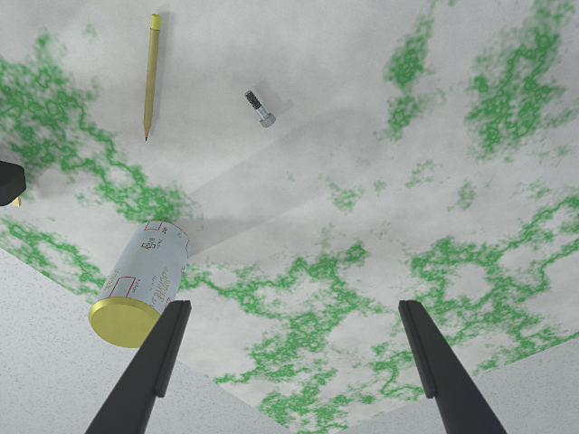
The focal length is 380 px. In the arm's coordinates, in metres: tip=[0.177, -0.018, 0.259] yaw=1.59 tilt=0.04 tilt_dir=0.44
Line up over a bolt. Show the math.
Bolt: at (261, 110)
Where the gripper would land: (289, 89)
Gap right in the image ≈ -0.026 m
Gap up in the image ≈ -0.015 m
Image right, in the arm's axes = (cos(yaw), sin(yaw)) = (cos(1.59), sin(1.59)) = (-0.019, 1.000)
Image up, in the arm's axes = (-sin(yaw), cos(yaw)) = (-1.000, -0.019)
Move = gap right × image right + gap up × image up = -0.026 × (-0.019, 1.000) + (-0.015) × (-1.000, -0.019) = (0.015, -0.026) m
Goal = tip + move = (0.177, -0.018) + (0.015, -0.026) = (0.192, -0.044) m
Distance to move = √(0.015² + (-0.026)²) = 0.030 m
Lined up to begin with (within 0.02 m)? 0.030 ≥ 0.02, so no
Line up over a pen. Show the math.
Pen: at (151, 71)
Where the gripper would land: (289, 89)
Gap right in the image ≈ -0.119 m
Gap up in the image ≈ 0.018 m
Image right, in the arm's axes = (cos(yaw), sin(yaw)) = (cos(1.59), sin(1.59)) = (-0.019, 1.000)
Image up, in the arm's axes = (-sin(yaw), cos(yaw)) = (-1.000, -0.019)
Move = gap right × image right + gap up × image up = -0.119 × (-0.019, 1.000) + 0.018 × (-1.000, -0.019) = (-0.016, -0.119) m
Goal = tip + move = (0.177, -0.018) + (-0.016, -0.119) = (0.161, -0.137) m
Distance to move = √((-0.016)² + (-0.119)²) = 0.120 m
Lined up to begin with (within 0.02 m)? 0.120 ≥ 0.02, so no
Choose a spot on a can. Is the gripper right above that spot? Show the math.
Can: at (140, 284)
Where the gripper would land: (289, 89)
Gap right in the image ≈ -0.135 m
Gap up in the image ≈ -0.140 m
Image right, in the arm's axes = (cos(yaw), sin(yaw)) = (cos(1.59), sin(1.59)) = (-0.019, 1.000)
Image up, in the arm's axes = (-sin(yaw), cos(yaw)) = (-1.000, -0.019)
Move = gap right × image right + gap up × image up = -0.135 × (-0.019, 1.000) + (-0.140) × (-1.000, -0.019) = (0.143, -0.132) m
Goal = tip + move = (0.177, -0.018) + (0.143, -0.132) = (0.320, -0.150) m
Distance to move = √(0.143² + (-0.132)²) = 0.195 m
Lined up (within 0.02 m)? 0.195 ≥ 0.02, so no
